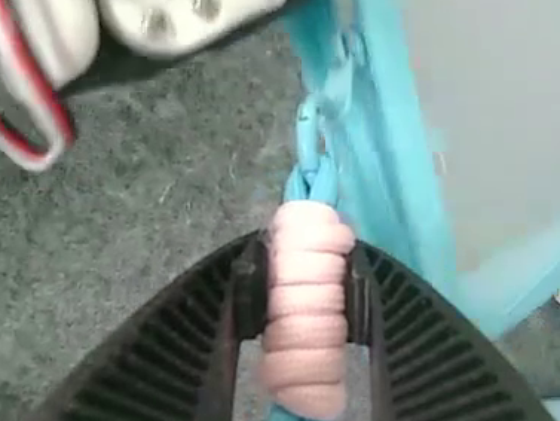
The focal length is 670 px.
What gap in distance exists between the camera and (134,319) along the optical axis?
0.109m

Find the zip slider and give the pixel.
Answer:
(311, 110)

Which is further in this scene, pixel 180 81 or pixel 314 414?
pixel 180 81

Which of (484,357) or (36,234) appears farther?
(36,234)

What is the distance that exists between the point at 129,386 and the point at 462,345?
0.158 feet

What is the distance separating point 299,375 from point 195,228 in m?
0.169

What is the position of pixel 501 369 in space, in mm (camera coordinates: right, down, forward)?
(32, 23, 96)

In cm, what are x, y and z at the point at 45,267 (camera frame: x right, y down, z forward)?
(-9.6, 2.3, 29.3)

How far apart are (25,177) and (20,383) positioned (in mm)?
85

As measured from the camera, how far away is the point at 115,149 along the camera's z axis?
287 millimetres

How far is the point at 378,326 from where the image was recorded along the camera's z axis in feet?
0.365

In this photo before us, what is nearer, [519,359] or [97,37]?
[97,37]

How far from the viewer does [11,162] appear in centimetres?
28.7

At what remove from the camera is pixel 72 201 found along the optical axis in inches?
11.39

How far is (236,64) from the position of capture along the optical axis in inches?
11.16

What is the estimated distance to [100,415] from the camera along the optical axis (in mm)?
90

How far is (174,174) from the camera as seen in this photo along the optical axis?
0.947ft

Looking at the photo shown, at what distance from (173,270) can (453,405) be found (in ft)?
0.699

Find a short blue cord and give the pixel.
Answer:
(309, 171)
